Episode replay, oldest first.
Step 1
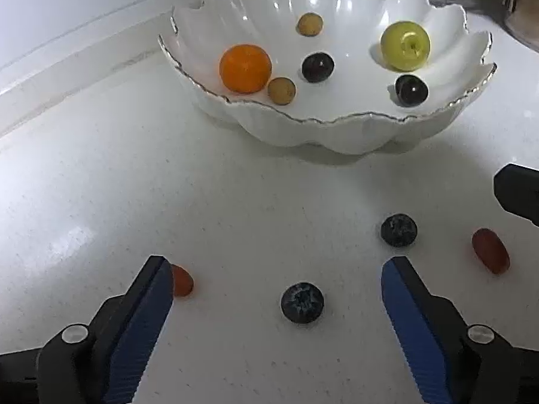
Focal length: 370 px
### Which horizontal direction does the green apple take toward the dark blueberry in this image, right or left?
Left.

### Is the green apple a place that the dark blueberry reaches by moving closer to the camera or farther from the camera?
Farther.

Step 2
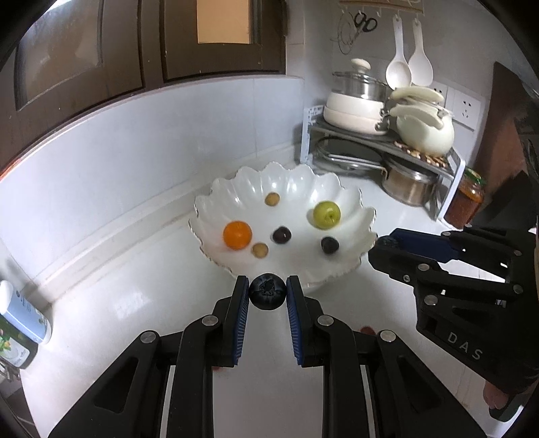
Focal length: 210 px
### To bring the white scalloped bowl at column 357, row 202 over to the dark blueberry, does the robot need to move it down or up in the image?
Down.

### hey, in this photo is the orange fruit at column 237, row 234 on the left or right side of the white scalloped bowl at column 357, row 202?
Left.

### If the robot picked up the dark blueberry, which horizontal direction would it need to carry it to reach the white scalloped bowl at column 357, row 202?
Right.

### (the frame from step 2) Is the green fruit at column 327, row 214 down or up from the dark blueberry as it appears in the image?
Up.

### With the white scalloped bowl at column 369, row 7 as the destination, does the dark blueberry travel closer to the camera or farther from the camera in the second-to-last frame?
Farther.

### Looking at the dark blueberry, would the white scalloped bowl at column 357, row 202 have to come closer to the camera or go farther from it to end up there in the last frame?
Closer.

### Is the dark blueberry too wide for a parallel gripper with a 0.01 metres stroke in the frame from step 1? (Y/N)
Y.

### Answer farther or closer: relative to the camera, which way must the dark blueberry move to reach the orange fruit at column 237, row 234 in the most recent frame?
Farther.

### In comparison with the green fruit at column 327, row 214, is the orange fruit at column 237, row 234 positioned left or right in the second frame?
Left.

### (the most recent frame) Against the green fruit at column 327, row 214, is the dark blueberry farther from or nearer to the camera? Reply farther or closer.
Closer.

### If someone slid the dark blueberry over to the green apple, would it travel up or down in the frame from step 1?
Up.

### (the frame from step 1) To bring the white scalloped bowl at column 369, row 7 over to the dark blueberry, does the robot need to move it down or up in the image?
Down.

